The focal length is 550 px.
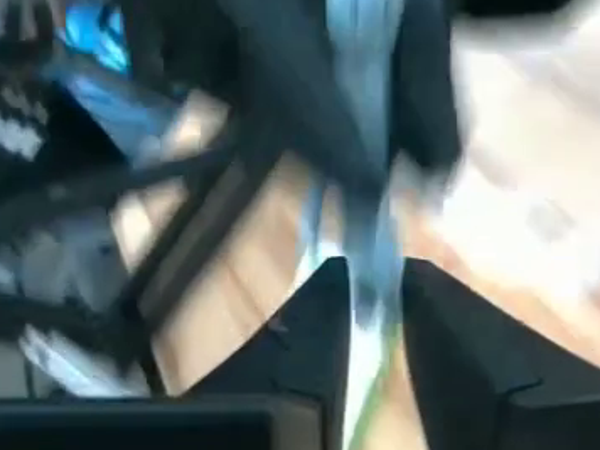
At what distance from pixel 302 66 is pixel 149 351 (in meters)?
0.423

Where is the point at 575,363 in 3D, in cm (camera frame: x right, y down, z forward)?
(3.3, 1.7, 6.5)

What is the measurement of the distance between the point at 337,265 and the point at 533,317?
0.204 metres

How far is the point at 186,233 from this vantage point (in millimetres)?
482

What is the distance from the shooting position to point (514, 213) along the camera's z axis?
29.0cm

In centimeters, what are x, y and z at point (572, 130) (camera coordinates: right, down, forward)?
(14.5, -5.0, 28.0)

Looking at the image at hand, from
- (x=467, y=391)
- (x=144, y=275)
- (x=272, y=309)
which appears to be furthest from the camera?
(x=144, y=275)

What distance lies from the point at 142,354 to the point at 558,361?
0.443 metres

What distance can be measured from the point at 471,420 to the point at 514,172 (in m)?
0.251

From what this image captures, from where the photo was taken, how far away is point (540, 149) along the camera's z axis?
0.952 ft

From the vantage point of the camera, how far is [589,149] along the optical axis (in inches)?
10.69

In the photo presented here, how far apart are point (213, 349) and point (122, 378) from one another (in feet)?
0.240

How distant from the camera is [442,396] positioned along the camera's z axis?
3.24 inches

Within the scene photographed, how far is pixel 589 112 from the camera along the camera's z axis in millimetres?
276

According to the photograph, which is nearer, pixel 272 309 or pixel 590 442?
pixel 590 442

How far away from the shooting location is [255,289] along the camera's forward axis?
419 millimetres

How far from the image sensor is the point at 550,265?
0.270 m

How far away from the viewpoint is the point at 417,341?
93 mm

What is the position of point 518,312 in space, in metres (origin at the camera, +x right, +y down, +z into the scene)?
(0.111, 0.045, 0.275)

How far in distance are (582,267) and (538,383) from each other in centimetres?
22.6

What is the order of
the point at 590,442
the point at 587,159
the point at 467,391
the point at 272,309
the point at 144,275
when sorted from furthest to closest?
the point at 144,275 → the point at 272,309 → the point at 587,159 → the point at 467,391 → the point at 590,442

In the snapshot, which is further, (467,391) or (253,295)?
(253,295)

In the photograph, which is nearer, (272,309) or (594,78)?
(594,78)
